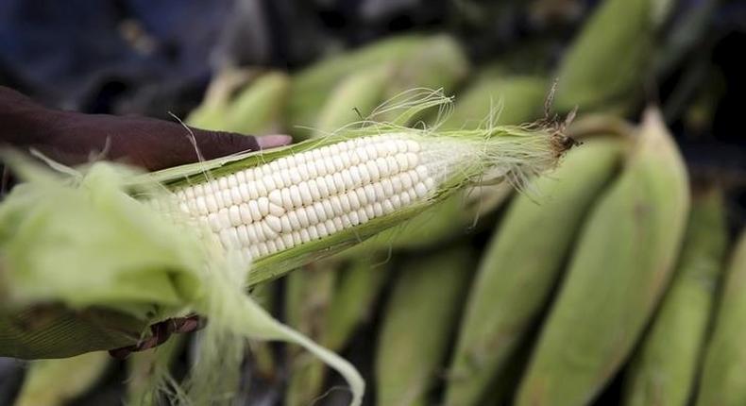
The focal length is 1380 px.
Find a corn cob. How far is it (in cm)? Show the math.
Location: (345, 185)
Edge pixels: (158, 205), (566, 143)
Apparent size = sqrt((566 - 158)^2 + (205 - 143)^2) = 413 px
Real size: about 19.0 cm
Depth = focal length * real size / apparent size = 1380 * 19.0 / 413 = 63.5 cm
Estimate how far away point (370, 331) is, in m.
0.936
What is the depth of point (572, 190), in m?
0.902
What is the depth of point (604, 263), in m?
0.849
